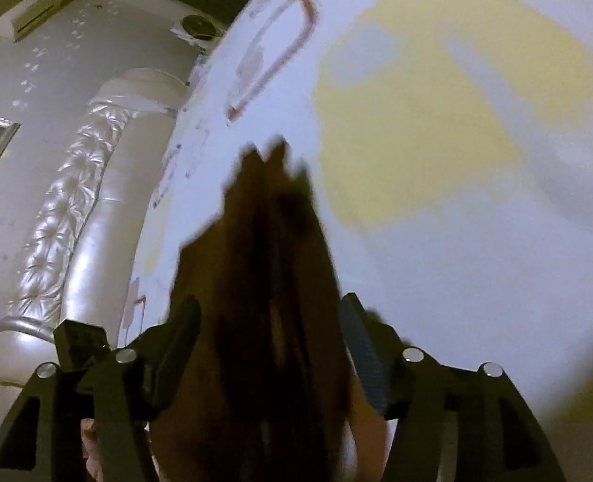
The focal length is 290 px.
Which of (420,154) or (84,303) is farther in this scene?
(84,303)

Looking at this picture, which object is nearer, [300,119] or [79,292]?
[300,119]

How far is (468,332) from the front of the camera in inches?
3.36

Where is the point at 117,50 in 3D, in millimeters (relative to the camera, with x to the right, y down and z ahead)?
(-1352, -1472, 1544)

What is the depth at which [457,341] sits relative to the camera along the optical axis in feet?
0.287

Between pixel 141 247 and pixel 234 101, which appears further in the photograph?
pixel 141 247

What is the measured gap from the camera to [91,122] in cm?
114.8

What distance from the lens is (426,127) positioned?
0.403 feet

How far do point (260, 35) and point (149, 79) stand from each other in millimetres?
1303

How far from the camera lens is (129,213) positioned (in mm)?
1062

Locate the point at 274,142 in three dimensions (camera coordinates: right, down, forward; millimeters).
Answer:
(-20, -92, 260)

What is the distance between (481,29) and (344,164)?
11.9 centimetres

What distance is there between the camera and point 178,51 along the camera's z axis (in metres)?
1.826

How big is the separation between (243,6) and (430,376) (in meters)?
2.841

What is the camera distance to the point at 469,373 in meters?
0.070

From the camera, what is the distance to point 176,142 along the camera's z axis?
1002mm

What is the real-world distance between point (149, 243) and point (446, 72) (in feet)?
2.890
